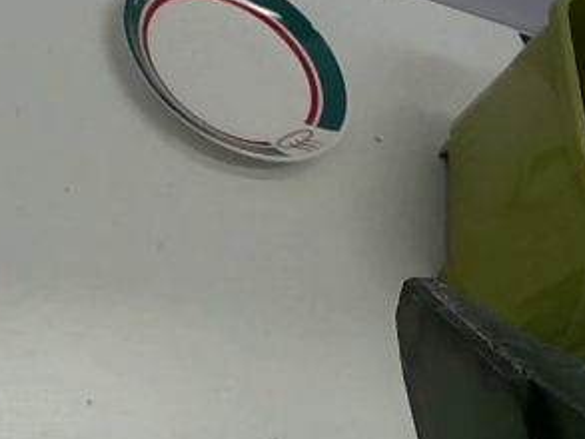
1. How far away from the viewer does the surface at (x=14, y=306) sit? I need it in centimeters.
approximately 42.0 cm
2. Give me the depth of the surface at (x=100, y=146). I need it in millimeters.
approximately 510 mm
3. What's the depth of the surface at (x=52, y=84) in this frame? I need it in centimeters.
approximately 51.6 cm
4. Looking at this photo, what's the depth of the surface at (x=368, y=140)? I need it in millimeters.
approximately 666 mm
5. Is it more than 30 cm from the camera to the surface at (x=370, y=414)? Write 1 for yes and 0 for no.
1
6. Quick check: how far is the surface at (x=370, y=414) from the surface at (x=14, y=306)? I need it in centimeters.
approximately 23.7 cm
